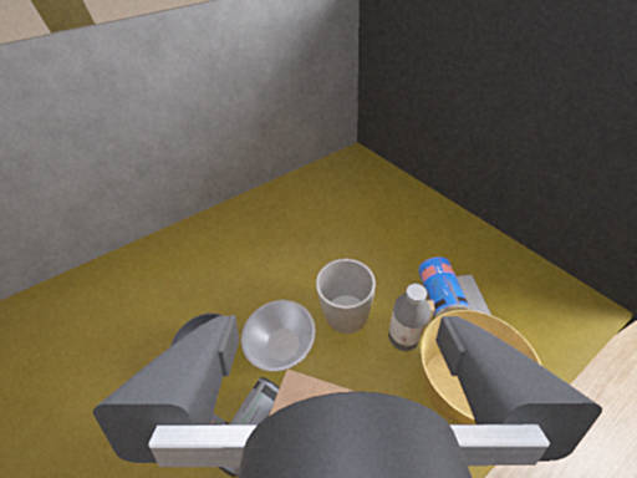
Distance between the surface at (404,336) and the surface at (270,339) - 26.5 cm
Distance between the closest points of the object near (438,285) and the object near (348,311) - 12.0 cm
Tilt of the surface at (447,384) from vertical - 90 deg
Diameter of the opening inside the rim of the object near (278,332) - 12.9 cm
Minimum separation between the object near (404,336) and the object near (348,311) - 4.0 cm
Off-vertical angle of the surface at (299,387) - 90 deg
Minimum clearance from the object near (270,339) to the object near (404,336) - 14.2 cm
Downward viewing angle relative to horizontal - 47 deg
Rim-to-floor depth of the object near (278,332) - 5.2 cm
